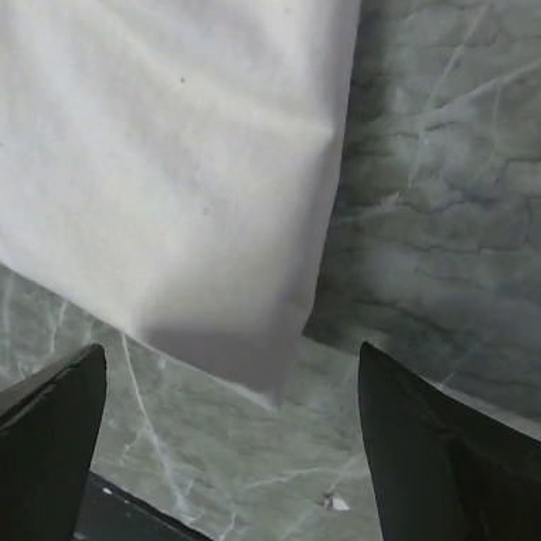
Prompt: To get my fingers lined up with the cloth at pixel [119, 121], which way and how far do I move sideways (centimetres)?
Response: left by 2.6 centimetres

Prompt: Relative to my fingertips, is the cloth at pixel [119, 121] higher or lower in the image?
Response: higher

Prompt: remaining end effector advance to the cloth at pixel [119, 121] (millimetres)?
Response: 34 millimetres

